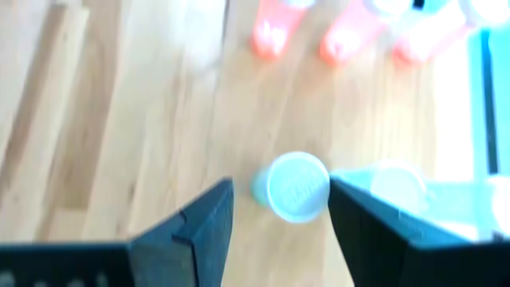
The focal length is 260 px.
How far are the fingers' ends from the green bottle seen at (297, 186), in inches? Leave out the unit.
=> 0.3
